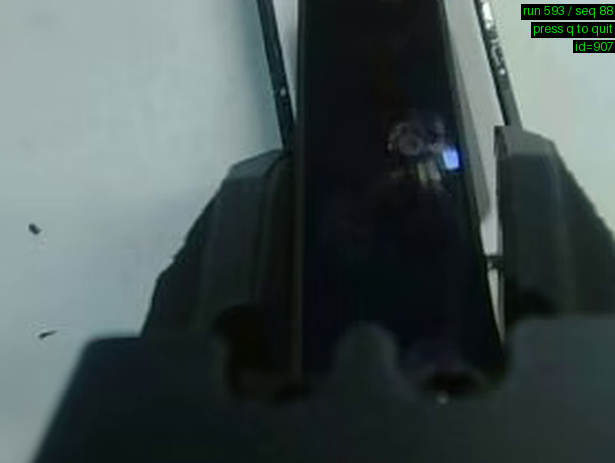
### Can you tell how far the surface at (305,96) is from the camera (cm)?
The surface at (305,96) has a depth from the camera of 11.0 centimetres.

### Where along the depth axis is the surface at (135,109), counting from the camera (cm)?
From the look of it, the surface at (135,109) is 16.4 centimetres from the camera.

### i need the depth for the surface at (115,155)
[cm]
From the viewpoint of this photo, the surface at (115,155) is 16.2 centimetres away.

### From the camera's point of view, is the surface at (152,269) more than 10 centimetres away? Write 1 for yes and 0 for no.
1

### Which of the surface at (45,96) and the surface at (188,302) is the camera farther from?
Looking at the surface at (45,96) and the surface at (188,302), the one further back is the surface at (45,96).

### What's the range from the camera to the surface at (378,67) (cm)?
The distance from the camera to the surface at (378,67) is 10.9 centimetres.

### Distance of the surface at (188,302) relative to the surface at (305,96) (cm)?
As the crow flies, the surface at (305,96) to the surface at (188,302) is 4.4 centimetres.

